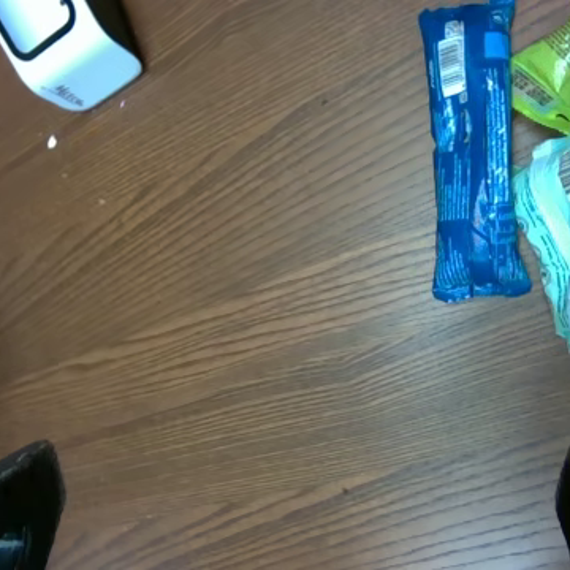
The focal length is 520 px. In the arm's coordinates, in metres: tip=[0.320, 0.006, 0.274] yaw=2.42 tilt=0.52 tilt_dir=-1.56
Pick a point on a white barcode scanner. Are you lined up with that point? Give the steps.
White barcode scanner: at (67, 41)
Where the gripper would land: (454, 314)
Offset right in the picture ≈ -0.290 m
Offset up in the picture ≈ 0.207 m
Picture right, in the arm's axes = (cos(yaw), sin(yaw)) = (cos(2.42), sin(2.42)) = (-0.751, 0.661)
Picture up, in the arm's axes = (-sin(yaw), cos(yaw)) = (-0.661, -0.751)
Move = offset right × picture right + offset up × picture up = -0.290 × (-0.751, 0.661) + 0.207 × (-0.661, -0.751) = (0.081, -0.347) m
Target = tip + move = (0.320, 0.006) + (0.081, -0.347) = (0.401, -0.341) m
Distance to move = √(0.081² + (-0.347)²) = 0.356 m
Lined up (within 0.02 m)? 0.356 ≥ 0.02, so no
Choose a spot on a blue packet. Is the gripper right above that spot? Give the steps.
Blue packet: at (464, 32)
Where the gripper would land: (454, 314)
Offset right in the picture ≈ 0.007 m
Offset up in the picture ≈ 0.182 m
Picture right, in the arm's axes = (cos(yaw), sin(yaw)) = (cos(2.42), sin(2.42)) = (-0.751, 0.661)
Picture up, in the arm's axes = (-sin(yaw), cos(yaw)) = (-0.661, -0.751)
Move = offset right × picture right + offset up × picture up = 0.007 × (-0.751, 0.661) + 0.182 × (-0.661, -0.751) = (-0.126, -0.132) m
Target = tip + move = (0.320, 0.006) + (-0.126, -0.132) = (0.194, -0.126) m
Distance to move = √((-0.126)² + (-0.132)²) = 0.182 m
Lined up (within 0.02 m)? 0.182 ≥ 0.02, so no
